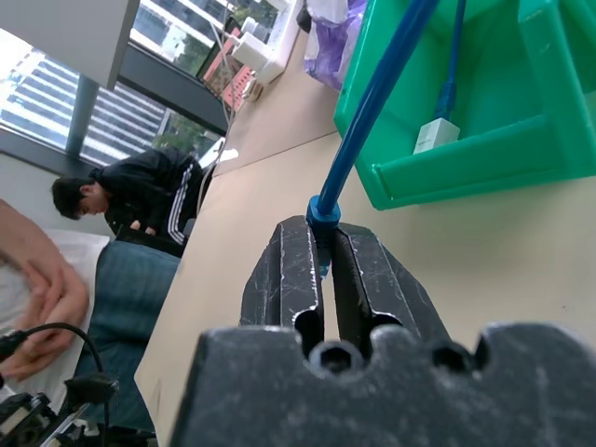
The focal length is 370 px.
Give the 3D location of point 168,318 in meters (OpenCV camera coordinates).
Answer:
(-0.206, 0.157, 0.604)

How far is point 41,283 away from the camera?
2.234 feet

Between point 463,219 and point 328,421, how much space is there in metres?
0.196

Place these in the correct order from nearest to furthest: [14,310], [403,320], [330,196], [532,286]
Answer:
[403,320]
[330,196]
[532,286]
[14,310]

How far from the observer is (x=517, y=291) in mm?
168

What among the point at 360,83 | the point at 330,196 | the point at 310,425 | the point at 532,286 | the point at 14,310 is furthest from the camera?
the point at 14,310

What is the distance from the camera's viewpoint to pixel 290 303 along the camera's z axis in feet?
0.208

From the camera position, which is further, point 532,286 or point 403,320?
point 532,286

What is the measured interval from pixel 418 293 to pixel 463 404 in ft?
0.091

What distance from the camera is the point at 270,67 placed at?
58.7cm

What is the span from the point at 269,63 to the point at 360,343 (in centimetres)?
58.7

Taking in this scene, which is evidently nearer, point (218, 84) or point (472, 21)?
point (472, 21)

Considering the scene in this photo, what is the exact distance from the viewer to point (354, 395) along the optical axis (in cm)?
4.4

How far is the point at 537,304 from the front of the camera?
0.158 metres

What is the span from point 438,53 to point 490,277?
0.160m

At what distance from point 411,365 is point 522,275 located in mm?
152

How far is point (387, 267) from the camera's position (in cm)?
7.4

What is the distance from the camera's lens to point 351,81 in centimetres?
21.8

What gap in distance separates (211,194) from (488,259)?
55.7 cm

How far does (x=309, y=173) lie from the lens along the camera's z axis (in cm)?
38.4

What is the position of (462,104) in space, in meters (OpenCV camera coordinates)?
(0.109, -0.076, 0.236)

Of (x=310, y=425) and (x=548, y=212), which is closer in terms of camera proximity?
(x=310, y=425)

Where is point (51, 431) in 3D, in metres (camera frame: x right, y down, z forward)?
(-0.180, 0.156, 0.271)
